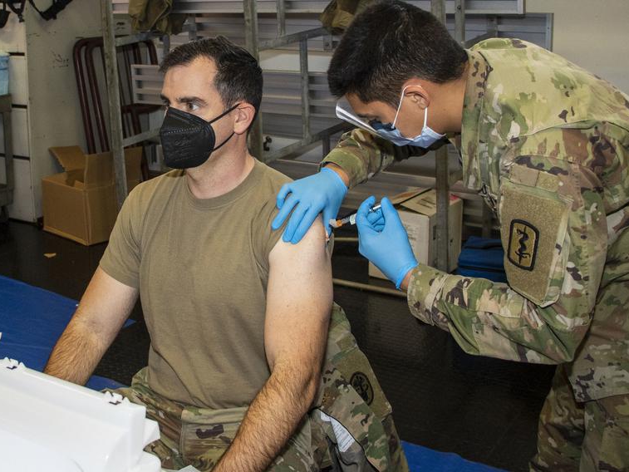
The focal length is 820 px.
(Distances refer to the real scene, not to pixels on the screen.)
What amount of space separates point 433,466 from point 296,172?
10.1 ft

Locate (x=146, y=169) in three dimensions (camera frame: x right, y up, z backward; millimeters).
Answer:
(-1162, 457, -5728)

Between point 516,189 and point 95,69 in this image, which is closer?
point 516,189

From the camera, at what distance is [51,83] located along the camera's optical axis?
5.23 metres

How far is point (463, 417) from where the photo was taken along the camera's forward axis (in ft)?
9.83

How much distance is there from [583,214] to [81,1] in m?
4.58

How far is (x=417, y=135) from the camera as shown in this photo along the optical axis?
179 centimetres

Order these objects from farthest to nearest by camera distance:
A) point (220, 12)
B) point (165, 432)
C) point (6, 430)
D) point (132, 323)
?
point (220, 12)
point (132, 323)
point (165, 432)
point (6, 430)

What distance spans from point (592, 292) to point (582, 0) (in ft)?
9.84

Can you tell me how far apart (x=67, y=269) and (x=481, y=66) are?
3.39 meters

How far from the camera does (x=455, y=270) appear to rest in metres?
4.36

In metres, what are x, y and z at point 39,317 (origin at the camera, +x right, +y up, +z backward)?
(-1.29, -0.38, -3.88)

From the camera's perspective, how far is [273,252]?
187 centimetres

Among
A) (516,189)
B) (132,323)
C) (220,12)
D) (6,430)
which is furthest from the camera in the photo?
(220,12)

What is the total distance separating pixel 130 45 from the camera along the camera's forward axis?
18.1 ft

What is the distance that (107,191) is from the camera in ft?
16.3

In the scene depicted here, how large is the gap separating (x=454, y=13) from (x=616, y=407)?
8.62 feet

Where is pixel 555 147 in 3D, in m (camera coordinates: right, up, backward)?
(0.44, 0.16, -1.51)

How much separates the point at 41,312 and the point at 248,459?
2582 mm

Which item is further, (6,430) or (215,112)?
(215,112)

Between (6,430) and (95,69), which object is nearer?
(6,430)

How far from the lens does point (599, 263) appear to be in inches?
59.8

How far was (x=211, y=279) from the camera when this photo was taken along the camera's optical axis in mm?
1918
